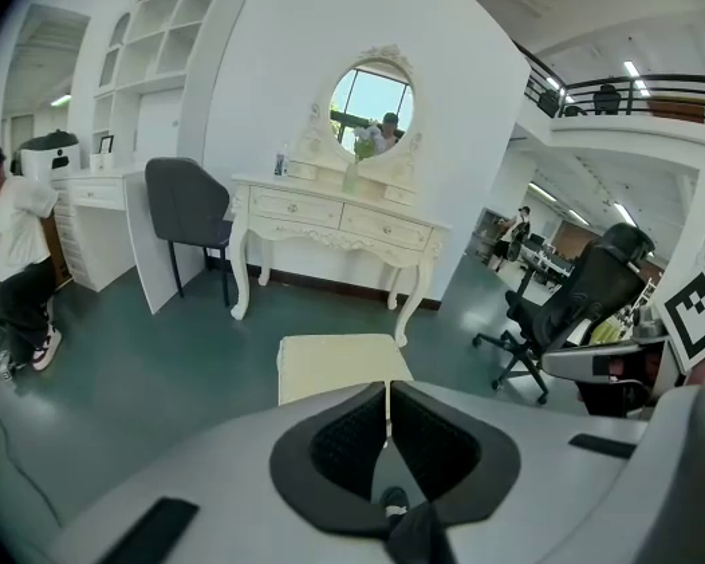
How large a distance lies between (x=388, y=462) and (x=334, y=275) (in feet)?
3.841

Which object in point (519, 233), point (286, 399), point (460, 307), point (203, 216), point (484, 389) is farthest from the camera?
point (519, 233)

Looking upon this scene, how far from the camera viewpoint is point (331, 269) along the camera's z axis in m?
1.459

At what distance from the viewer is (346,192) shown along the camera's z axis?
0.875 metres

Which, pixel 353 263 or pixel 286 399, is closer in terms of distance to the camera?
pixel 286 399

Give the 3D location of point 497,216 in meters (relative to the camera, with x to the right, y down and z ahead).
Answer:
(3.202, -1.525, 3.749)

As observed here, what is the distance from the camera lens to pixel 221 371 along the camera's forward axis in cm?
84.2

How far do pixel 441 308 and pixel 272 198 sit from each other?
1.534 m

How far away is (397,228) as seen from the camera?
0.850 m

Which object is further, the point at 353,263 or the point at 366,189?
the point at 353,263

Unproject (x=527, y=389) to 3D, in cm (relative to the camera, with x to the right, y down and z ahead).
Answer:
(119.5, 75.9, 99.8)

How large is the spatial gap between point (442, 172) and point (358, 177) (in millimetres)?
533

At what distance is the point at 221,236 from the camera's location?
92.4 cm

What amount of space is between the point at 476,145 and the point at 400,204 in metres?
0.665

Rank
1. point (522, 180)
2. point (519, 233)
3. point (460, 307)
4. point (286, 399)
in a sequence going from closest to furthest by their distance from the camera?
1. point (286, 399)
2. point (460, 307)
3. point (519, 233)
4. point (522, 180)

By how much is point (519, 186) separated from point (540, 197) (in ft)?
4.809

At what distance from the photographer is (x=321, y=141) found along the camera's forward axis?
1.010m

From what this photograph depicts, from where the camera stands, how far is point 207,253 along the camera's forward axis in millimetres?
1399

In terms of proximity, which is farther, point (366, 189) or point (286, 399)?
point (366, 189)

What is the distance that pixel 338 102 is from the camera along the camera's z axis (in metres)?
0.933

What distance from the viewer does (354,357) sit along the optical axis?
561mm

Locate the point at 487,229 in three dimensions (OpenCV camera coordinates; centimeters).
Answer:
(298.9, -121.9, 390.0)

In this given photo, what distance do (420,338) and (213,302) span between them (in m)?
1.367
